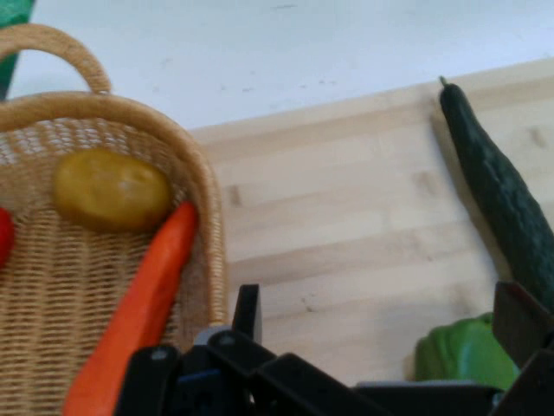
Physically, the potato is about 0.085 m in length.
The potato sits 0.369 m from the camera.
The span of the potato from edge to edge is 0.058 m.
